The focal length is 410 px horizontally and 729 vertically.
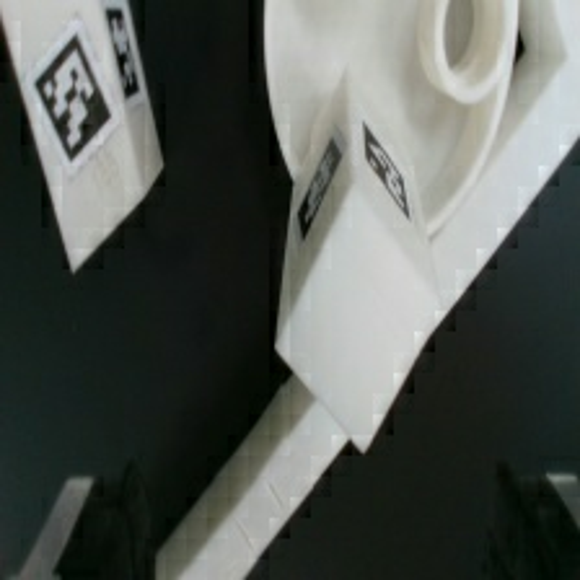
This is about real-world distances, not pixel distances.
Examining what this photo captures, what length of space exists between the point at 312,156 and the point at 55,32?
97mm

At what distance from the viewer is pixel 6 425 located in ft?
0.71

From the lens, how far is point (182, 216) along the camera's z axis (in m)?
0.20

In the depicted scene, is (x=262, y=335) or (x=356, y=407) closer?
(x=356, y=407)

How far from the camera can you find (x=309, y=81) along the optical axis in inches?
7.22

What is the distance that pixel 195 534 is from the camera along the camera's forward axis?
8.58 inches

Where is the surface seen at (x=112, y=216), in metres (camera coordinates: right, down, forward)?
(-0.072, -0.015, 0.162)

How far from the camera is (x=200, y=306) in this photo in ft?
0.69

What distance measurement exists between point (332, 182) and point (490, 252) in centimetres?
9.6

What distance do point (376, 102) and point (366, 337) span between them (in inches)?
3.56

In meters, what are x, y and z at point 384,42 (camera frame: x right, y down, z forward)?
(0.041, -0.061, 0.184)

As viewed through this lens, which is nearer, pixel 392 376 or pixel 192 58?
pixel 392 376

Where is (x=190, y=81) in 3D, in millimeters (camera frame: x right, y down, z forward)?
(-48, -53, 189)

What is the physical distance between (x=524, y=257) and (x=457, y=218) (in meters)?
0.06

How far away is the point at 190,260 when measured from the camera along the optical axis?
20.5cm

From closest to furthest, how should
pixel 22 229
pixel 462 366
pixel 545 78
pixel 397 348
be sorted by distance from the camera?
pixel 397 348, pixel 545 78, pixel 22 229, pixel 462 366

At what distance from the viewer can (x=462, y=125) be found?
0.19 meters

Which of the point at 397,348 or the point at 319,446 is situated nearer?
the point at 397,348

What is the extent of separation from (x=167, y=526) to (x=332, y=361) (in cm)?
15.6

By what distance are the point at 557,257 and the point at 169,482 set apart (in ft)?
0.73

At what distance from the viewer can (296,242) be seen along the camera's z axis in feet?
0.45

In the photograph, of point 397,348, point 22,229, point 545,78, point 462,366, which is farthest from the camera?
point 462,366

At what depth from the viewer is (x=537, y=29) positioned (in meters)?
0.18
